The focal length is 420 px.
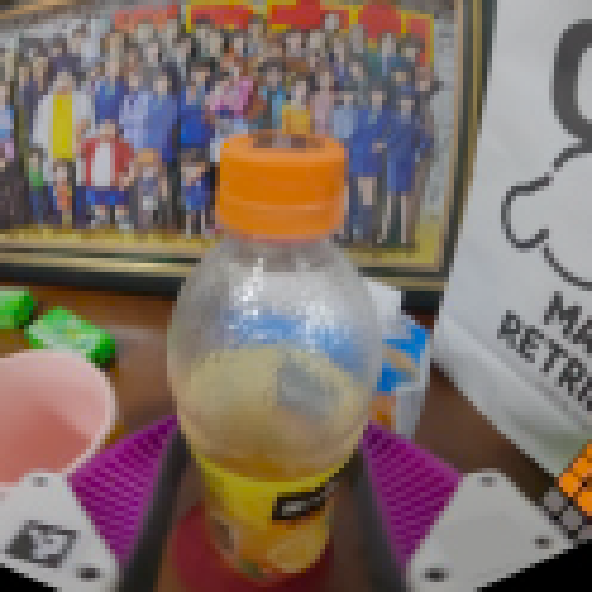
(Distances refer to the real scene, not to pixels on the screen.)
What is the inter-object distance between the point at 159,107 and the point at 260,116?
3.73 inches

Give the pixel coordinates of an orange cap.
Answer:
(284, 193)

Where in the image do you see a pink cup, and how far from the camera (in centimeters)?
(7,436), 18.4 centimeters

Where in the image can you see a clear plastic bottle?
[274,398]

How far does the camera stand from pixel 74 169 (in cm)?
36.2

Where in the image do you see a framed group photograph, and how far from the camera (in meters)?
(212,112), 0.344 meters

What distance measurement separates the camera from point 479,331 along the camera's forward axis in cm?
28.7

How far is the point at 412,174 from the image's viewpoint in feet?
1.209

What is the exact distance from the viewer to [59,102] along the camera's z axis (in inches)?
13.22

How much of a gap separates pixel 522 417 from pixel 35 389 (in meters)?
0.319

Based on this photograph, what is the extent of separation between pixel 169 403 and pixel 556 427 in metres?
0.280

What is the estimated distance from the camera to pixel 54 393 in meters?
0.204

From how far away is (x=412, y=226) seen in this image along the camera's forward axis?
389 mm

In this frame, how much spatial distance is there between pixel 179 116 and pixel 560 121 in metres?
0.313

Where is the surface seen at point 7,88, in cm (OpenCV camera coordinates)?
(-31.0, -21.8, 32.5)

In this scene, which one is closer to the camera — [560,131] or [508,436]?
[560,131]

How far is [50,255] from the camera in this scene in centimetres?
39.6

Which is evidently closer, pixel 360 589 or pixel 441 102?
pixel 360 589

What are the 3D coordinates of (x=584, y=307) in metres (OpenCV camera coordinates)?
(0.178, 0.012, 0.210)

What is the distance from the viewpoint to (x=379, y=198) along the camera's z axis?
37.6 cm
